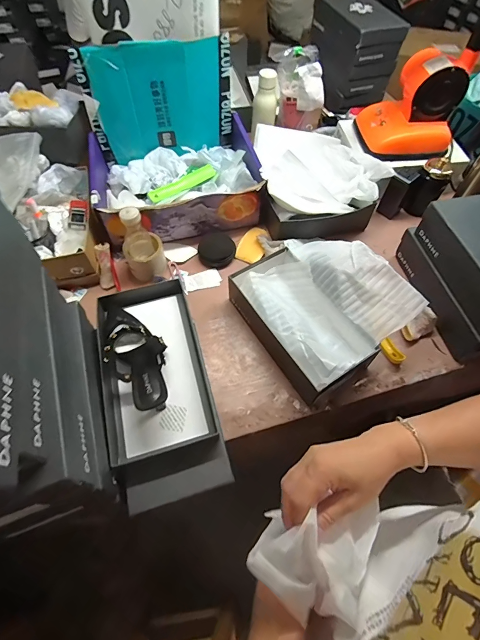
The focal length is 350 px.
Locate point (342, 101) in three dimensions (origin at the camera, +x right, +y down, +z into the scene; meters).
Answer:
(0.338, -0.720, 1.096)

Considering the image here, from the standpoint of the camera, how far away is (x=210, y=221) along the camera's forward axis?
85.3 centimetres

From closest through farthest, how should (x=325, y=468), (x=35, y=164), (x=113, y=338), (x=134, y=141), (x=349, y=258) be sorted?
(x=325, y=468) → (x=113, y=338) → (x=349, y=258) → (x=35, y=164) → (x=134, y=141)

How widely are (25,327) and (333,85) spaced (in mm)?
1141

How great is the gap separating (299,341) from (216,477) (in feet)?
0.869

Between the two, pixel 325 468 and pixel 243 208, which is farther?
pixel 243 208

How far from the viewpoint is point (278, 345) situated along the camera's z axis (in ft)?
2.214

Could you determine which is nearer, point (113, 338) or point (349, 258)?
point (113, 338)

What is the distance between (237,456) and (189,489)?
0.423 meters

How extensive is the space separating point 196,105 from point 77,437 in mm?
809

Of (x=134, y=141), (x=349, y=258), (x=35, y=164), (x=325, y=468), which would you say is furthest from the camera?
(x=134, y=141)

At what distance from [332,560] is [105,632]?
105.0 centimetres

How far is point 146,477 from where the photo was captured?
0.552m

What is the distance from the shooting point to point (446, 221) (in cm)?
69.0

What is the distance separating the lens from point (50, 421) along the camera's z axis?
0.402m

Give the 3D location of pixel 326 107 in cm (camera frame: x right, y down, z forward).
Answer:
(28.6, -70.4, 110.4)

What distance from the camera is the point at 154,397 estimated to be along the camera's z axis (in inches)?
21.30

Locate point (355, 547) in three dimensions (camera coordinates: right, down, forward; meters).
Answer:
(0.112, 0.217, 0.364)

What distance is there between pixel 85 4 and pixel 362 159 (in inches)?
27.08

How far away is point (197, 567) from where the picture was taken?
1.029m

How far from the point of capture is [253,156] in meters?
0.831

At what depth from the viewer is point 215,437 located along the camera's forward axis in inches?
22.19

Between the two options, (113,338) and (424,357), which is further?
(424,357)
